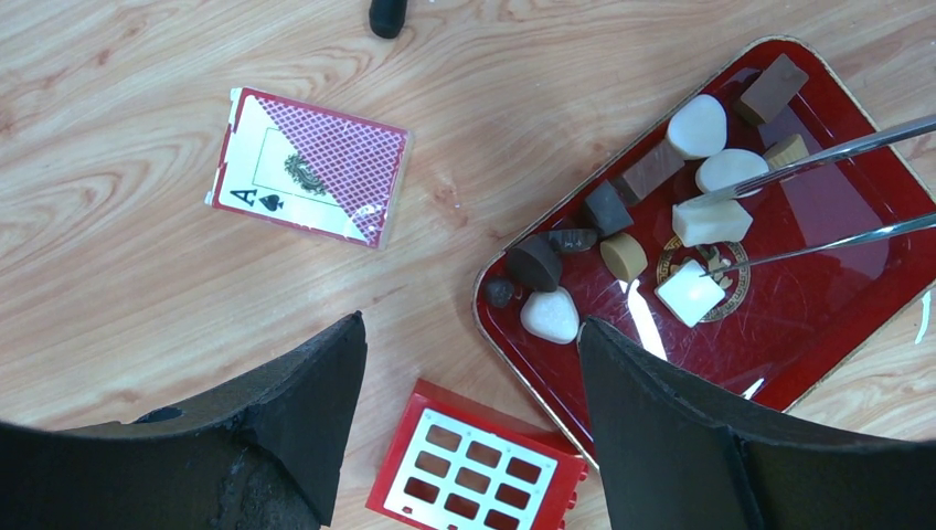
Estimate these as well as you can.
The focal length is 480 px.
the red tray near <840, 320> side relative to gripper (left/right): Right
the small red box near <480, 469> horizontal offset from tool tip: Right by 0.004 m
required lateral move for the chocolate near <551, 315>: Right
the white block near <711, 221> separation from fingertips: 0.174 m
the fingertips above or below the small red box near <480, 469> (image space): Above
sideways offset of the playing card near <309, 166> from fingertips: Left by 0.086 m
